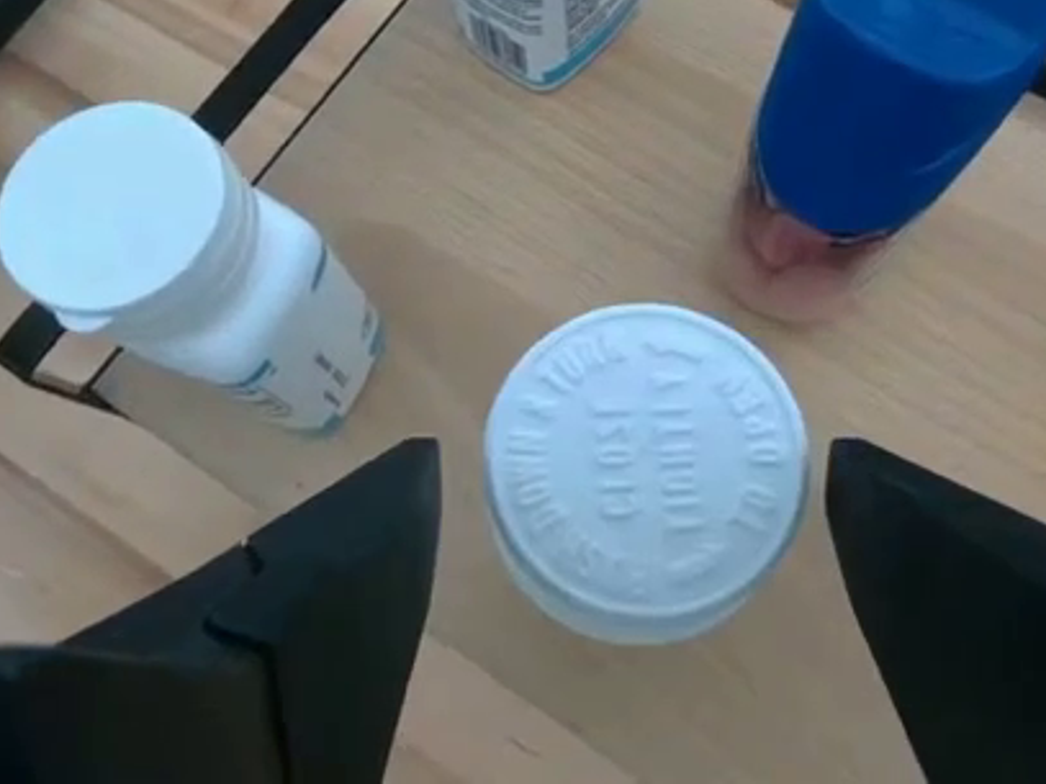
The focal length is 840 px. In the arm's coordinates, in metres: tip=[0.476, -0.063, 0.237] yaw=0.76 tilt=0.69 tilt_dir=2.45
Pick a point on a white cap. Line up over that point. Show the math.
White cap: at (646, 474)
Spot straight below the gripper: (643, 468)
Error right in the picture ≈ 0.000 m
Error up in the picture ≈ -0.001 m
Picture right, in the arm's axes = (cos(yaw), sin(yaw)) = (cos(0.76), sin(0.76)) = (0.725, 0.689)
Picture up, in the arm's axes = (-sin(yaw), cos(yaw)) = (-0.689, 0.725)
Move = error right × picture right + error up × picture up = 0.000 × (0.725, 0.689) + (-0.001) × (-0.689, 0.725) = (0.001, -0.001) m
Target = tip + move = (0.476, -0.063) + (0.001, -0.001) = (0.477, -0.064) m
Length of the move = √(0.001² + (-0.001)²) = 0.001 m
Lined up to begin with (within 0.02 m)? 0.001 < 0.02, so yes
